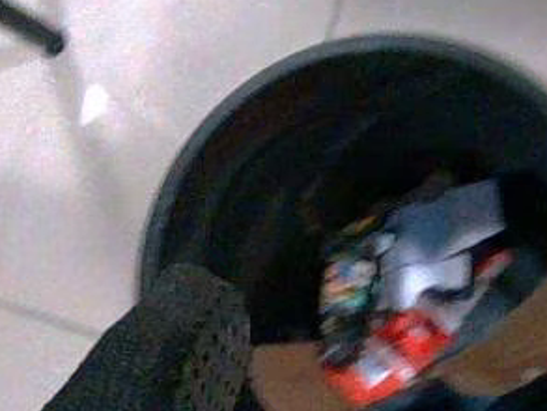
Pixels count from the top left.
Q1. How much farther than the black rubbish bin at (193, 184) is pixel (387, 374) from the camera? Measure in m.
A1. 0.087 m.

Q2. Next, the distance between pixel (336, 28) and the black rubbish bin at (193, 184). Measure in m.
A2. 0.314 m.

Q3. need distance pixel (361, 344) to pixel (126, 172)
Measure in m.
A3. 0.308 m.

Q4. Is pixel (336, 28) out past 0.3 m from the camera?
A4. Yes.

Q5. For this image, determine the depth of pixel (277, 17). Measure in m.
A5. 0.706 m.

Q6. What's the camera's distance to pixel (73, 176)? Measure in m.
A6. 0.749 m.

